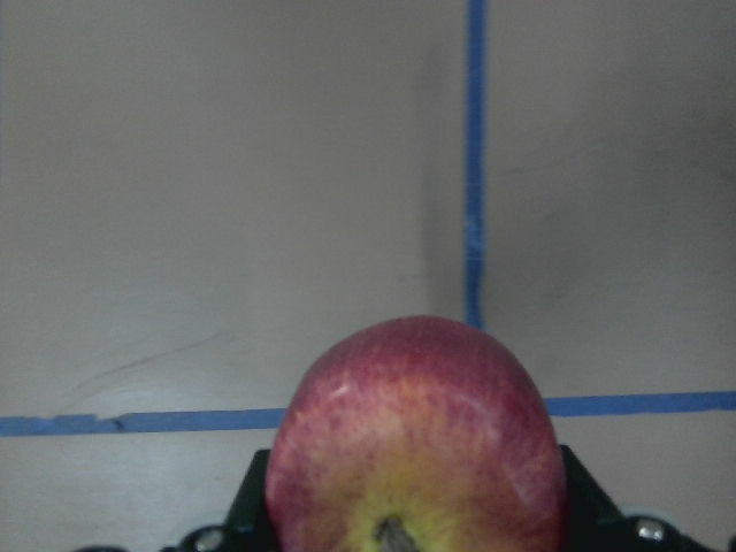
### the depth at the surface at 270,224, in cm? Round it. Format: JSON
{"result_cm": 27}

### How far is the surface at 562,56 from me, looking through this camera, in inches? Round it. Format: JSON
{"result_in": 11}

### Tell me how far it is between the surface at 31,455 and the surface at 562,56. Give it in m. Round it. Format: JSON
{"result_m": 0.34}

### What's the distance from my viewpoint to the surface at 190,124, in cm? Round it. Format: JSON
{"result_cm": 27}

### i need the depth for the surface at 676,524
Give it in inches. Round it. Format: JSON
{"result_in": 11}

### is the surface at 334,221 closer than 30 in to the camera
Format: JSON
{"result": true}

